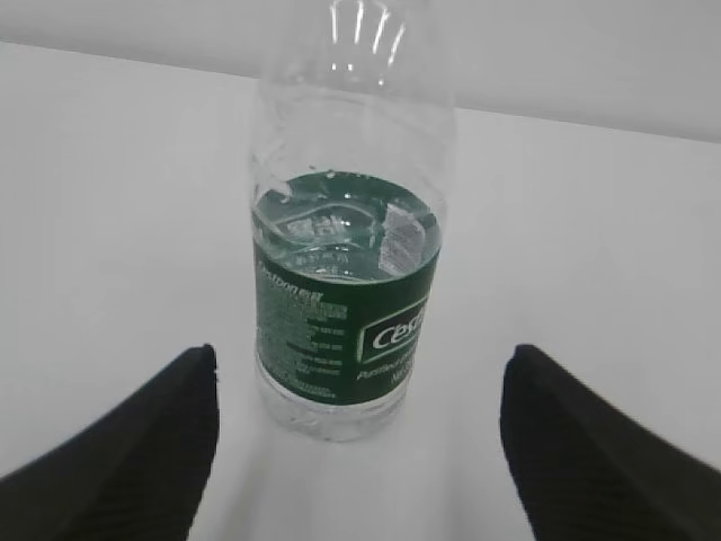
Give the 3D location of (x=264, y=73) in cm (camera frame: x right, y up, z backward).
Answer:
(-8.3, 14.8, -46.7)

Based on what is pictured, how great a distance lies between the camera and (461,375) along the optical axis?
9.24 inches

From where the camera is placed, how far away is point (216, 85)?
0.44m

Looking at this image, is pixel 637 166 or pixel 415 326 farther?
pixel 637 166

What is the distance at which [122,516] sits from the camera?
0.07 metres

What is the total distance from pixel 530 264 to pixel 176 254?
0.18m

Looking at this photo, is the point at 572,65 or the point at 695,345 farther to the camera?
the point at 572,65

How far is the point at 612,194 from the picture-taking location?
359 mm

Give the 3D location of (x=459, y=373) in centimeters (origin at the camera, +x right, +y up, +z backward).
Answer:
(4.1, -5.2, -23.5)

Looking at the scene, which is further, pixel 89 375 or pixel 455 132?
pixel 455 132

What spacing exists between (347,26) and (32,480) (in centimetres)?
42.3

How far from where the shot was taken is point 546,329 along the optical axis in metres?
0.26

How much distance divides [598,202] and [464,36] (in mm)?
174

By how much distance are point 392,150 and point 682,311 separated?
0.20 m

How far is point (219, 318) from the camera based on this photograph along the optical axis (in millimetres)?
248

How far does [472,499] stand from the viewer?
0.633 ft

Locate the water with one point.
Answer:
(338,215)

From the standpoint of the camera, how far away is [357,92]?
1.478ft
